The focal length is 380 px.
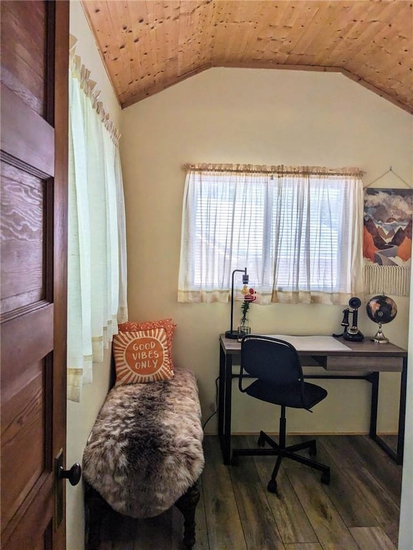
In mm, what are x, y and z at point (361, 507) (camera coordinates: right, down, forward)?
(931, 1403, 2275)

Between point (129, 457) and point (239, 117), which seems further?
point (239, 117)

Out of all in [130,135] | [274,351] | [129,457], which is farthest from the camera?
[130,135]

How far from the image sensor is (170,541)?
2.01m

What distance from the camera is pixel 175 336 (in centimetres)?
311

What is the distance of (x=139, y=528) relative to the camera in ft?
6.88

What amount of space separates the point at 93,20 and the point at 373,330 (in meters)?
2.93

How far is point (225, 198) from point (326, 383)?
176 centimetres

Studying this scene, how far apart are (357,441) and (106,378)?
2101 millimetres

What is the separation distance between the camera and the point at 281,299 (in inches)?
122

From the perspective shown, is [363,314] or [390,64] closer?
[390,64]

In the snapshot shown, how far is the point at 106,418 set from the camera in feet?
7.09

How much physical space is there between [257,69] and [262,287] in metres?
1.74

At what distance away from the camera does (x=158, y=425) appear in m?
2.09

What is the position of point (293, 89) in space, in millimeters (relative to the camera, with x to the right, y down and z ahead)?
(699, -1492, 3043)

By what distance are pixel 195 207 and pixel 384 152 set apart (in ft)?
5.34

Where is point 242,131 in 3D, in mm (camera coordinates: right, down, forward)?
(288, -1155, 3033)

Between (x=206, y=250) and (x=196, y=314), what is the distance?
537 millimetres

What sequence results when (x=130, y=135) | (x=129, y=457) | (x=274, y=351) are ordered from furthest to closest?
(x=130, y=135) > (x=274, y=351) > (x=129, y=457)

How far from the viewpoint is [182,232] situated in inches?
118

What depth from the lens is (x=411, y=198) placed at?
3.11 m

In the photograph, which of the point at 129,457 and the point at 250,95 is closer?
the point at 129,457

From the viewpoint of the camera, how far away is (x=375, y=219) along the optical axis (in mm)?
3102
